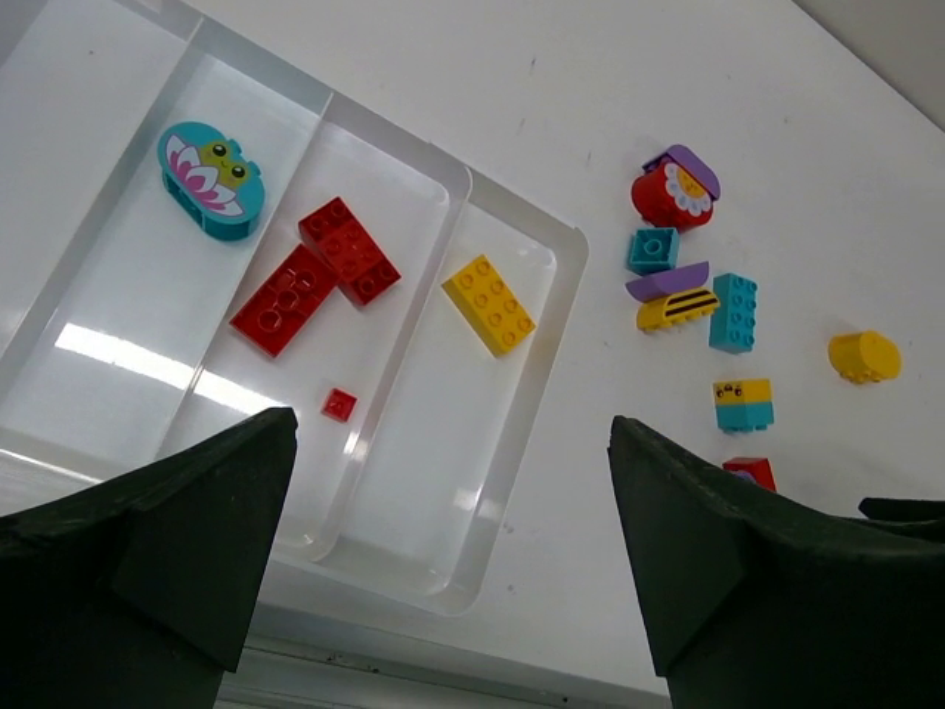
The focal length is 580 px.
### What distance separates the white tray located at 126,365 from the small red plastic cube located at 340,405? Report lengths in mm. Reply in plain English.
From the white tray located at 126,365 to the small red plastic cube located at 340,405 it is 119 millimeters.

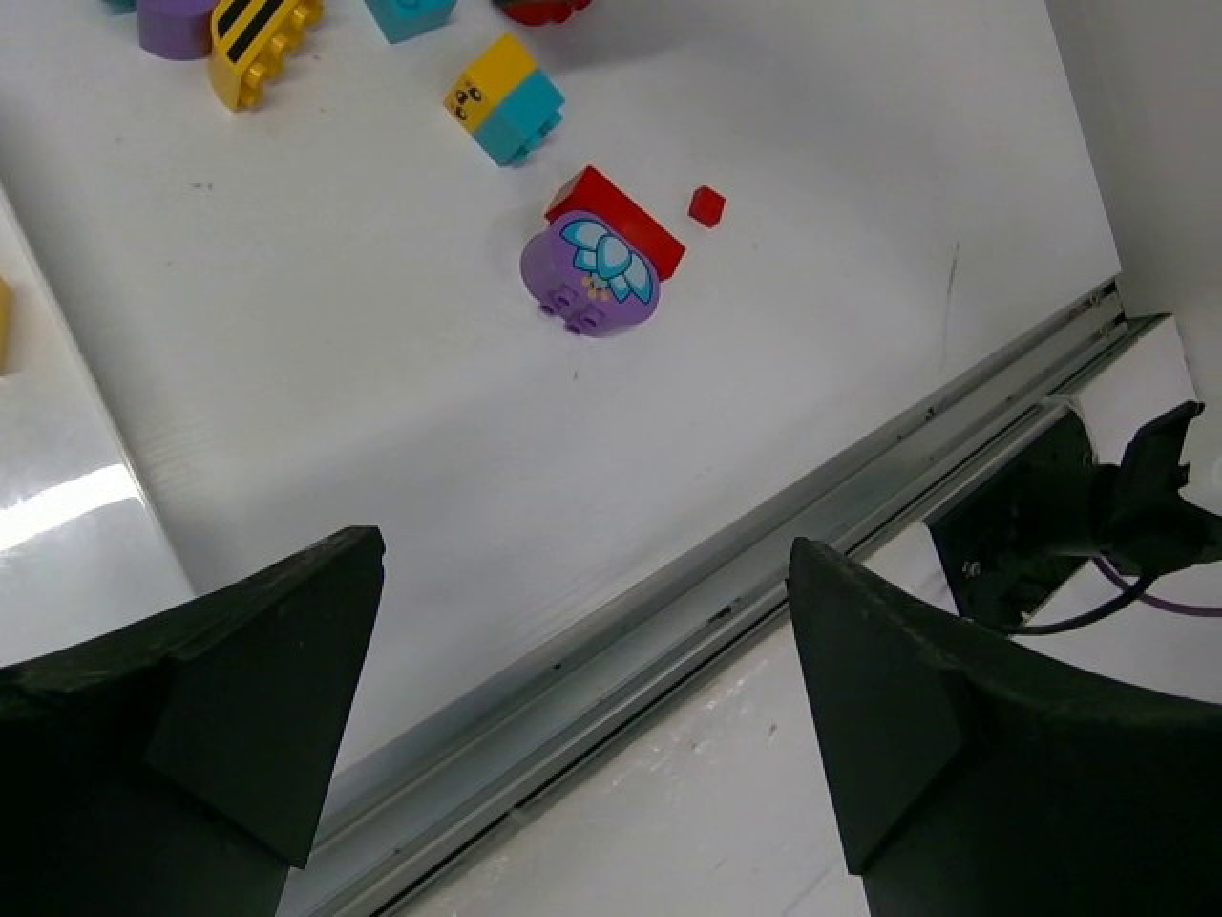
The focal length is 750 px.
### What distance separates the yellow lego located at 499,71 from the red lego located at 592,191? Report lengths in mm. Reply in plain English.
From the yellow lego located at 499,71 to the red lego located at 592,191 it is 65 millimeters.

